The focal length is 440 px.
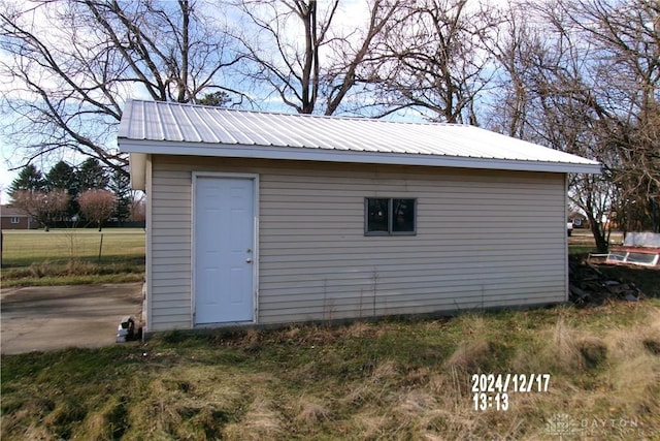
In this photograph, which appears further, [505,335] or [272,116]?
[272,116]

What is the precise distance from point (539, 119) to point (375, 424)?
43.3ft

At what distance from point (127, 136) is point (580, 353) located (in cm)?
577

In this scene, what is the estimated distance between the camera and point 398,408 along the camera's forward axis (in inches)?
142

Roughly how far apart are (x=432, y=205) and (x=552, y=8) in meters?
9.68

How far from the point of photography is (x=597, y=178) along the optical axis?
1391cm

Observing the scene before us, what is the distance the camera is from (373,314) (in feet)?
22.6

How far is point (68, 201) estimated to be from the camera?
46969 mm

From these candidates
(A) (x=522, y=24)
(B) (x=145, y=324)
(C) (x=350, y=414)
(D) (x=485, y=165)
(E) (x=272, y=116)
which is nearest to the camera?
(C) (x=350, y=414)

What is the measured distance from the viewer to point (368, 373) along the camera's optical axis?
4.50 metres

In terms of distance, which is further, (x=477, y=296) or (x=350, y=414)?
(x=477, y=296)

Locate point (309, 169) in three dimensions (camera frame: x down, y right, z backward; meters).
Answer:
(-0.75, -0.30, -6.54)

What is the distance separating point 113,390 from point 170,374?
56 centimetres

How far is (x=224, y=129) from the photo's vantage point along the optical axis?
6.70 m

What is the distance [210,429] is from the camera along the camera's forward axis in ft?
10.8

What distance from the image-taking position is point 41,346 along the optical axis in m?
5.41

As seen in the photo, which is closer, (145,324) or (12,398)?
(12,398)

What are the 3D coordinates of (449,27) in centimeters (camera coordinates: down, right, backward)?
(-759, 469, -1723)

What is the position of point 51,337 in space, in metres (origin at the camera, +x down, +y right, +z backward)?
(1.55, -3.72, -5.83)

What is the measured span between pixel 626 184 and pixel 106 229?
169 ft

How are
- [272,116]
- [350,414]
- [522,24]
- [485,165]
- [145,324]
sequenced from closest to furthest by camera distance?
[350,414] < [145,324] < [485,165] < [272,116] < [522,24]

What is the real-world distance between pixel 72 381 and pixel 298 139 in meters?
4.18

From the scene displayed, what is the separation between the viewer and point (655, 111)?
1091cm
